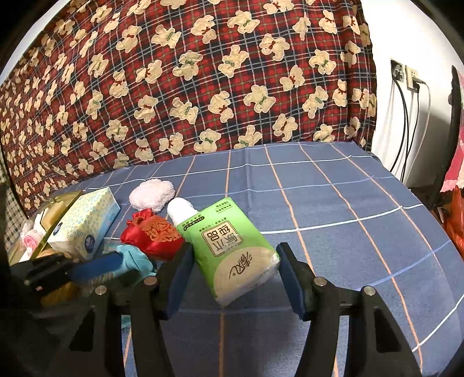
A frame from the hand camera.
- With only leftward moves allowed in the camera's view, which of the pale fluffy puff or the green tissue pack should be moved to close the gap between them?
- the green tissue pack
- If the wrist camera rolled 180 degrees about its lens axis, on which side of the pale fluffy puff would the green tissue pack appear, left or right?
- left
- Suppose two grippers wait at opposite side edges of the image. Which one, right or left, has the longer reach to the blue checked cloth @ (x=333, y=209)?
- left
